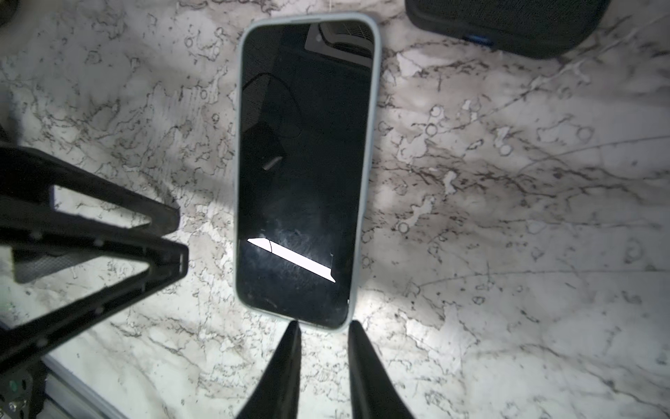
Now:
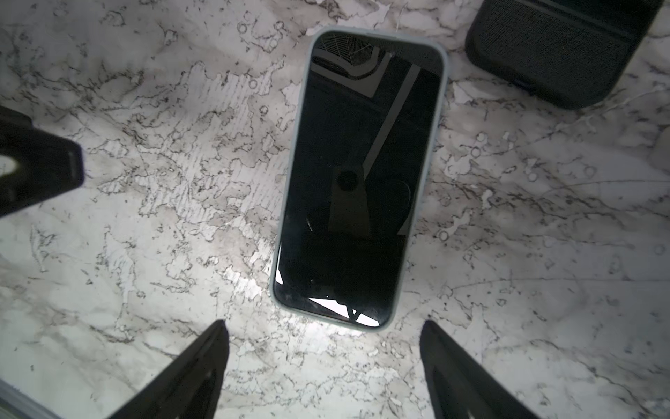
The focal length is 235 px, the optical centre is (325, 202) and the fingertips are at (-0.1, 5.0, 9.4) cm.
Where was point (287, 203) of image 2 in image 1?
[239, 206]
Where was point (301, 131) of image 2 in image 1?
[244, 134]
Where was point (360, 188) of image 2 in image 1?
[308, 185]
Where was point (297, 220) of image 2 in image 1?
[250, 222]
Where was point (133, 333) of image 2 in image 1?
[140, 329]
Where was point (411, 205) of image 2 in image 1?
[357, 199]
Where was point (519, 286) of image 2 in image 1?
[499, 281]
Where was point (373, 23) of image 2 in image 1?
[305, 7]
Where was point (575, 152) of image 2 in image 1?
[561, 111]
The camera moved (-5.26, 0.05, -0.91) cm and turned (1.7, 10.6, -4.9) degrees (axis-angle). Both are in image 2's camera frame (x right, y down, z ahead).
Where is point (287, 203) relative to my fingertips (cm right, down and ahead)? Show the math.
In image 1: (239, 206)
Lens distortion: small
With the camera's turn undone = (239, 206) rotated by (-1.7, -10.6, 4.9) degrees = (185, 204)
Parallax in x = 185 - 287 = -102 px
Pixels from centre = 185 - 325 = -140 px
Depth = (focal length × move right - pixels from centre × move ahead) / parallax = (235 × (-5.26) - (-140) × (-0.91)) / (-102) = (-1236.1 - 127.4) / (-102) = -1363.5 / (-102) = 13.4 cm
Right of the camera = (x - centre x) × depth / focal length = (287 - 325) × 13.4 / 235 = -2.2 cm
Down from the camera = (y - centre y) × depth / focal length = (203 - 202) × 13.4 / 235 = 0.1 cm
From the fingertips = (right, down, depth) - fingertips = (-2.2, 0.1, 13.4) - (-0.1, 5.0, 9.4) = (-2.1, -4.9, 4.0) cm
Would the fingertips close on that exact spot? no
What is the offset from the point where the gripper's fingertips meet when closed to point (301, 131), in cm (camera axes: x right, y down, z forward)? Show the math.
In image 1: (244, 134)
Lens distortion: small
With the camera's turn undone = (244, 134) rotated by (-1.7, -10.6, 4.9) degrees = (199, 127)
Parallax in x = 199 - 301 = -102 px
Pixels from centre = 199 - 325 = -126 px
Depth = (focal length × move right - pixels from centre × move ahead) / parallax = (235 × (-5.26) - (-126) × (-0.91)) / (-102) = (-1236.1 - 114.66) / (-102) = -1350.76 / (-102) = 13.2 cm
Right of the camera ≈ -1.3 cm
Down from the camera ≈ -3.7 cm
From the fingertips = (right, down, depth) - fingertips = (-1.3, -3.7, 13.2) - (-0.1, 5.0, 9.4) = (-1.2, -8.7, 3.8) cm
Would the fingertips close on that exact spot? no
